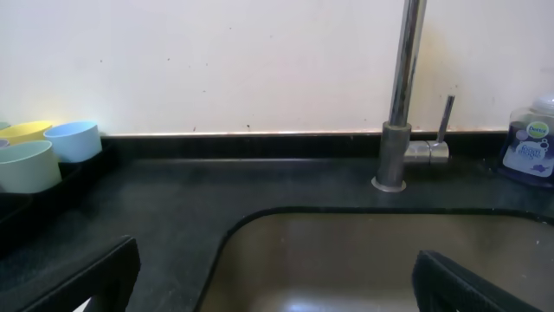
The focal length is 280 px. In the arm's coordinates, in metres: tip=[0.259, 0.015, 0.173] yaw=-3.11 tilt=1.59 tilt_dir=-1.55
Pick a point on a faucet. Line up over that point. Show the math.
Faucet: pixel (401, 151)
Going straight down, the gripper lands: below the image
Gap right in the image ≈ 0.164 m
Gap up in the image ≈ 0.292 m
Image right, in the arm's axes = (cos(yaw), sin(yaw)) = (cos(-3.11), sin(-3.11)) = (-1.000, -0.032)
Image up, in the arm's axes = (-sin(yaw), cos(yaw)) = (0.032, -1.000)
Move = gap right × image right + gap up × image up = 0.164 × (-1.000, -0.032) + 0.292 × (0.032, -1.000) = (-0.155, -0.297) m
Target = tip + move = (0.259, 0.015) + (-0.155, -0.297) = (0.104, -0.282) m
Distance to move = √((-0.155)² + (-0.297)²) = 0.335 m
Lined up before moving (within 0.02 m)? 0.335 ≥ 0.02, so no
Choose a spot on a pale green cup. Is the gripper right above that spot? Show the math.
Pale green cup: pixel (29, 170)
Going straight down, the gripper lands: below the image
Gap right in the image ≈ -0.346 m
Gap up in the image ≈ 0.258 m
Image right, in the arm's axes = (cos(yaw), sin(yaw)) = (cos(-3.11), sin(-3.11)) = (-1.000, -0.032)
Image up, in the arm's axes = (-sin(yaw), cos(yaw)) = (0.032, -1.000)
Move = gap right × image right + gap up × image up = -0.346 × (-1.000, -0.032) + 0.258 × (0.032, -1.000) = (0.354, -0.247) m
Target = tip + move = (0.259, 0.015) + (0.354, -0.247) = (0.613, -0.232) m
Distance to move = √(0.354² + (-0.247)²) = 0.432 m
Lined up (within 0.02 m)? 0.432 ≥ 0.02, so no
